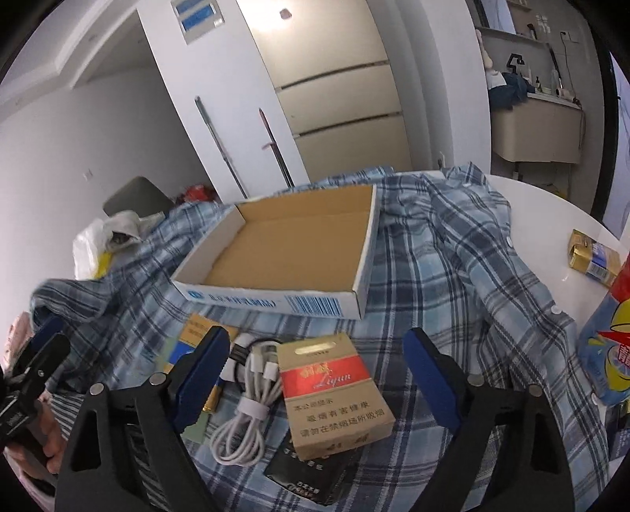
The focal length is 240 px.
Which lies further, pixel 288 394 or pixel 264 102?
pixel 264 102

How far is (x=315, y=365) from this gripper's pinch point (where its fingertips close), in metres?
0.040

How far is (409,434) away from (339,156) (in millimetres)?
1132

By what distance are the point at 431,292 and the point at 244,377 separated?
0.179 meters

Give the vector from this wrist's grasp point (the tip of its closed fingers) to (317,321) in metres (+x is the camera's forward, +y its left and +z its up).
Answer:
(0.094, -0.002, -0.019)

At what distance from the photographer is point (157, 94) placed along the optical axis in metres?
2.255

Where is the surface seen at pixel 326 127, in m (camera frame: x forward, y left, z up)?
(0.976, -0.055, 0.617)

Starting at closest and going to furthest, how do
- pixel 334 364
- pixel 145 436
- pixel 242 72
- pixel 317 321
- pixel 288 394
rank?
pixel 145 436, pixel 288 394, pixel 334 364, pixel 317 321, pixel 242 72

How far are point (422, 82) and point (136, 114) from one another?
3189mm

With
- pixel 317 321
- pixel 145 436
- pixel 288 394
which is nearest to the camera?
pixel 145 436

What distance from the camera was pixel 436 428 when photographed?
0.119 meters

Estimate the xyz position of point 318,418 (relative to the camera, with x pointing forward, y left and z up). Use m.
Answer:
(0.113, -0.003, -0.085)

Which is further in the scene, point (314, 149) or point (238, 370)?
point (314, 149)

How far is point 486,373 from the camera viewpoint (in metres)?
0.121

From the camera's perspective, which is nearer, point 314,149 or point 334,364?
point 334,364

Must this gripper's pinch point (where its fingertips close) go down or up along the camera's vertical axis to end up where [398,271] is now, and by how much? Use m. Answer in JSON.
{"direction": "up", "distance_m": 0.028}

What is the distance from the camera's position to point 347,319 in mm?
212

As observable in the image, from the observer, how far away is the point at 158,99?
2.299 meters

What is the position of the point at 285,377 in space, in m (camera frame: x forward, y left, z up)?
(0.144, 0.019, -0.075)

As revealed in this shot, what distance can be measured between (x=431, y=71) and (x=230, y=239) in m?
1.302

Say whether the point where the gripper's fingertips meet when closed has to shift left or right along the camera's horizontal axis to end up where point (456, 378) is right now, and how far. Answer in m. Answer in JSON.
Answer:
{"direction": "right", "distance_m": 0.048}

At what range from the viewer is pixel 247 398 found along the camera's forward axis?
158 millimetres

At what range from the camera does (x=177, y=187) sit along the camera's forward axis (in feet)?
9.305

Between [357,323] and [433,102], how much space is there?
1412 mm

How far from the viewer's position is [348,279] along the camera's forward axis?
24.9 cm

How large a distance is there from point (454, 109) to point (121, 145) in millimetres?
3186

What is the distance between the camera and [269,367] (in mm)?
179
